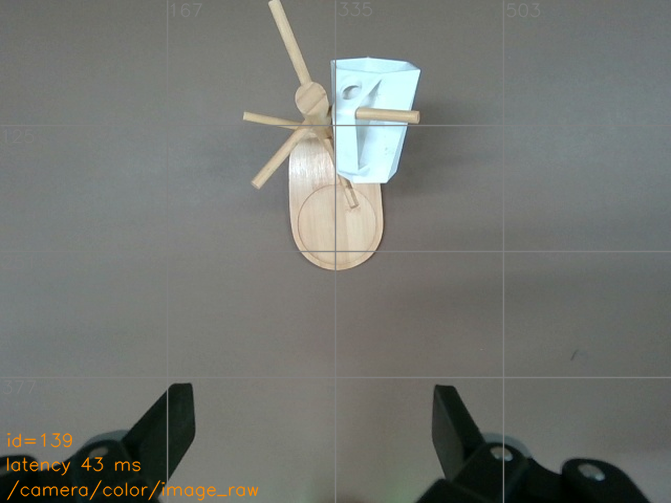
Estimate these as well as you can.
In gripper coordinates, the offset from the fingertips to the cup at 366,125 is 3.4 cm to the right, 16.0 cm up and 21.0 cm forward.
